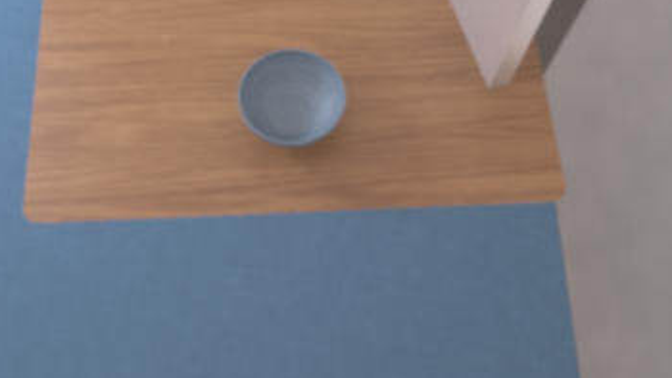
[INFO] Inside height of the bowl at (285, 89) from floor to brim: 4 cm
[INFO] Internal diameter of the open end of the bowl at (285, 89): 9 cm
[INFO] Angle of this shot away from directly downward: 22 degrees
